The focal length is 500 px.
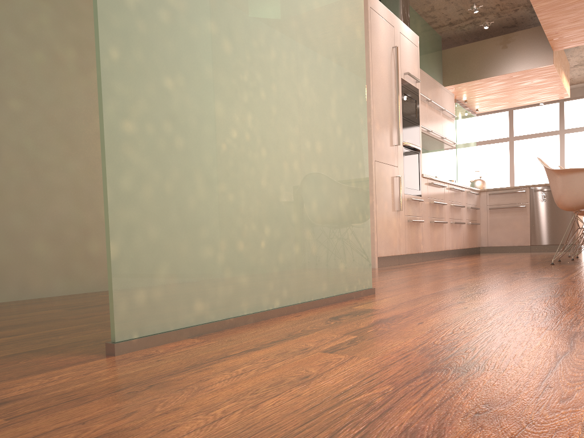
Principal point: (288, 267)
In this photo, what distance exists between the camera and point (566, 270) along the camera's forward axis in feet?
10.5

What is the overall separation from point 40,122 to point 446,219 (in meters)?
4.48

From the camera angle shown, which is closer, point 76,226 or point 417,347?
point 417,347

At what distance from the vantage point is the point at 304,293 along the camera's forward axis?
68.2 inches

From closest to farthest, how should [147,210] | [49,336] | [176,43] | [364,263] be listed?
[147,210]
[176,43]
[49,336]
[364,263]

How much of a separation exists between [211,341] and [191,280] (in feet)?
0.57

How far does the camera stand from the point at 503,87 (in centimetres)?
809

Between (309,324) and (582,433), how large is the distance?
0.90m

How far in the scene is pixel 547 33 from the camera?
643cm

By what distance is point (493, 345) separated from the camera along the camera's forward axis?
1.05 m

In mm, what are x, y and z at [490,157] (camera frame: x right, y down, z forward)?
(4734, -2577, 11769)

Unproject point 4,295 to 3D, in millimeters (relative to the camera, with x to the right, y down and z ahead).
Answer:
(-1374, 132, 2435)

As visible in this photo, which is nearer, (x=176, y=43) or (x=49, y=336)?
(x=176, y=43)

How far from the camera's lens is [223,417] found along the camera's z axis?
67 centimetres

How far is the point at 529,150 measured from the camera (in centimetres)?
1129

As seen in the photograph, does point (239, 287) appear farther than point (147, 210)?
Yes

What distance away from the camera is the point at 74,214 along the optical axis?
274cm

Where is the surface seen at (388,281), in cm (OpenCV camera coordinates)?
(56, 8, 283)

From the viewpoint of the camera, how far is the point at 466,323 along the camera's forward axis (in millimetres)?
1349

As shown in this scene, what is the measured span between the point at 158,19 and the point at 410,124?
4061 mm

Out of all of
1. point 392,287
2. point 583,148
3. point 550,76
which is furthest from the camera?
point 583,148

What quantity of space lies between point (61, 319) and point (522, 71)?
7.63 metres

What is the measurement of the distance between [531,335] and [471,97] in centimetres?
848
